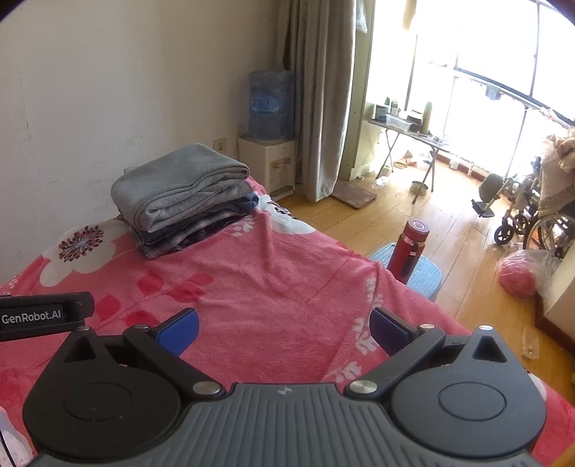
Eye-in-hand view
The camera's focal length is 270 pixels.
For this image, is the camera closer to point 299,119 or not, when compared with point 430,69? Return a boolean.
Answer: true
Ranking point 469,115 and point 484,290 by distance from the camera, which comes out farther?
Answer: point 469,115
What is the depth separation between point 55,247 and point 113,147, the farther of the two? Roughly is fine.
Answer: approx. 0.6 m
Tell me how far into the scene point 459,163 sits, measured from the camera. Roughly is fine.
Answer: approx. 2.3 m
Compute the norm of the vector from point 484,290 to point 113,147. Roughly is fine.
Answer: approx. 2.0 m
